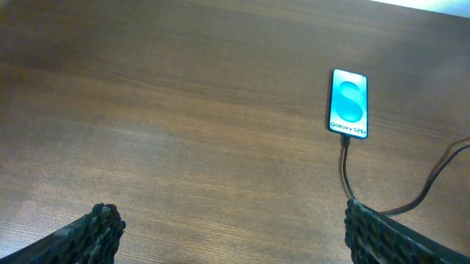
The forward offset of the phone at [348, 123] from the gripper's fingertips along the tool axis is 35 centimetres.
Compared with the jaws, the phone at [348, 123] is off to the right.
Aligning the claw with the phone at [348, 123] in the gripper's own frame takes 22 centimetres right and 11 centimetres down.
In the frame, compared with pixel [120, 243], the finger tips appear higher.
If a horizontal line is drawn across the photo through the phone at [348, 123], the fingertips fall below it.
